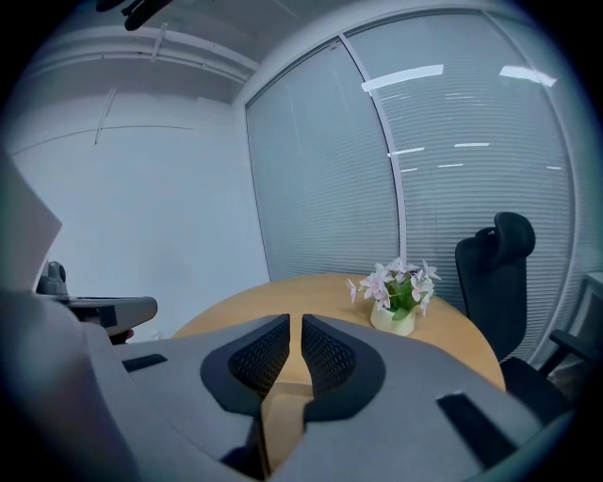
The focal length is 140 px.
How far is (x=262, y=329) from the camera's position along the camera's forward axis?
0.257ft

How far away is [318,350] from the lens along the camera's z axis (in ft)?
0.25

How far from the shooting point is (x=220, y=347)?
5.3cm

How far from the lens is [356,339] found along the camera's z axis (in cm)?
6.5

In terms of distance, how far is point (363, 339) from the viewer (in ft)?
0.21

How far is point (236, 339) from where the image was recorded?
0.204 feet
